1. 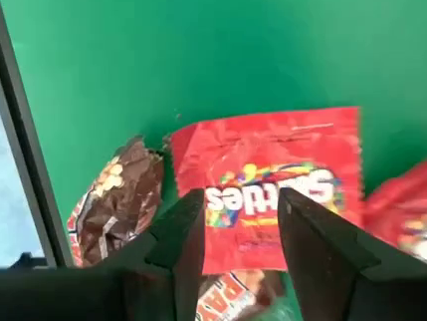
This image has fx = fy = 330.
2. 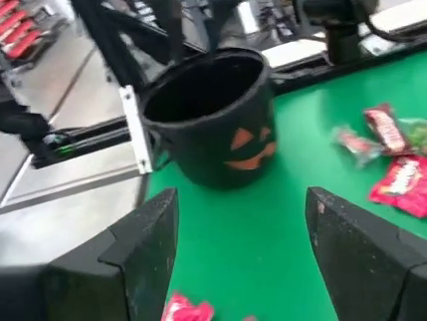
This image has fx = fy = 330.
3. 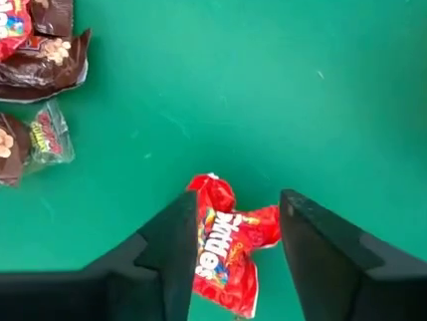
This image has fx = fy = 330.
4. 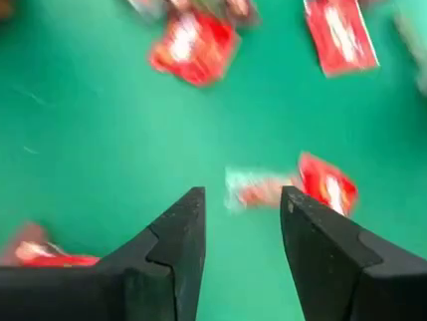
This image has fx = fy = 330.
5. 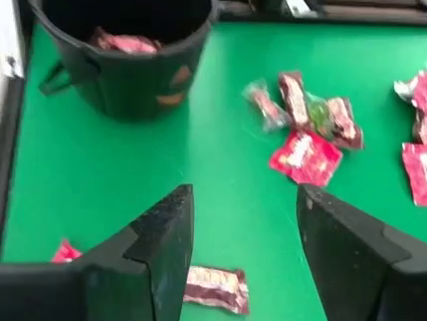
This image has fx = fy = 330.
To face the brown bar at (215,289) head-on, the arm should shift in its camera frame down.
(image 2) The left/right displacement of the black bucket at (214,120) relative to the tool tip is 1.0 cm left.
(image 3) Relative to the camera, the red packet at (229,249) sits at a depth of 17.4 cm.
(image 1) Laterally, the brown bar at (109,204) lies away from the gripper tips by 5.4 cm left.
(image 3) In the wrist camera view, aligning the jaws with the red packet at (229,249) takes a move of 0.2 cm left and 5.7 cm down.
